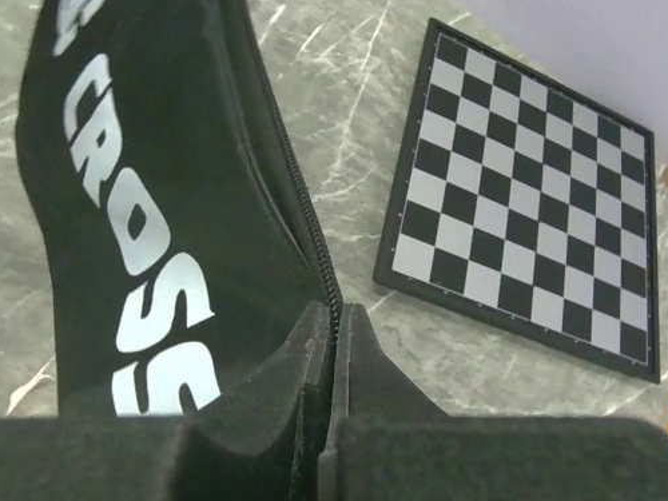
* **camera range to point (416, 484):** 3.1cm
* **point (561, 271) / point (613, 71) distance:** 26.3cm
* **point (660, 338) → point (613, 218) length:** 13.8cm
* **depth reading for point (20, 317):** 40.5cm
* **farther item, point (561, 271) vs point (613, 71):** Point (613, 71)
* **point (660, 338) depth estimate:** 60.7cm
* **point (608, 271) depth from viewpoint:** 58.5cm
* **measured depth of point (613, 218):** 61.4cm
